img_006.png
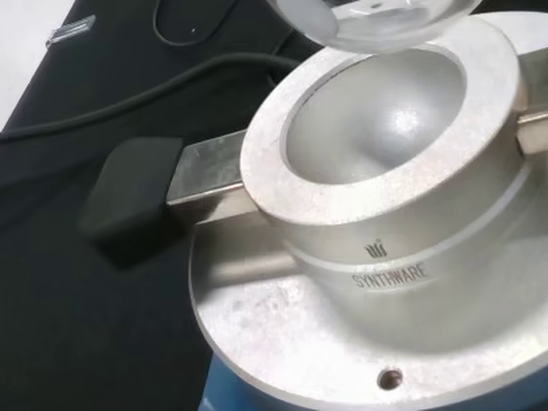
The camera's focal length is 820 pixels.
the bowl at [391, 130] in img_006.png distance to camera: 22.5 cm
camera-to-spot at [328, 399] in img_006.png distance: 19.5 cm
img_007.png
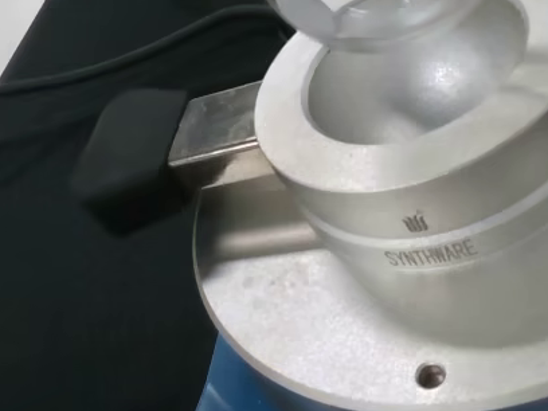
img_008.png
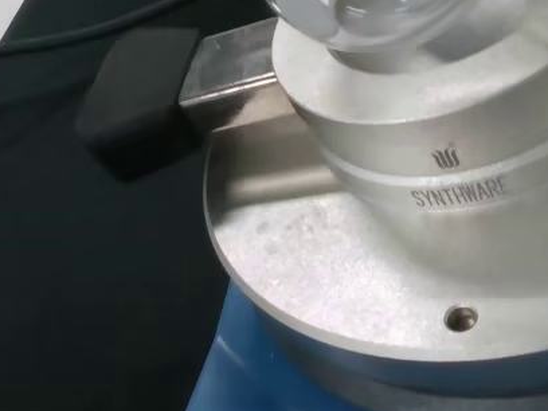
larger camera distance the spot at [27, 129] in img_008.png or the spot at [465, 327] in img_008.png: The spot at [27, 129] in img_008.png
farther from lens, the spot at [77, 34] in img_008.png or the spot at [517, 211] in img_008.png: The spot at [77, 34] in img_008.png
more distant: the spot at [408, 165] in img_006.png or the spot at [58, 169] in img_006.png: The spot at [58, 169] in img_006.png
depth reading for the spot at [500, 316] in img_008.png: 14.9 cm
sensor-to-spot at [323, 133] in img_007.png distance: 18.4 cm
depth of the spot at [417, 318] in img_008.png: 15.5 cm
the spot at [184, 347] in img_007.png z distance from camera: 32.6 cm
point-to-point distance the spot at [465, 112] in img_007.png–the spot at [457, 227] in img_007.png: 3.0 cm
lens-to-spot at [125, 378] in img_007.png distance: 33.0 cm
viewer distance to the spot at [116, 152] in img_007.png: 22.0 cm
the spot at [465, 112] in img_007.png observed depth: 18.3 cm
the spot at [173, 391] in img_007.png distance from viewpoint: 31.4 cm
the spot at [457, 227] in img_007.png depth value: 16.9 cm
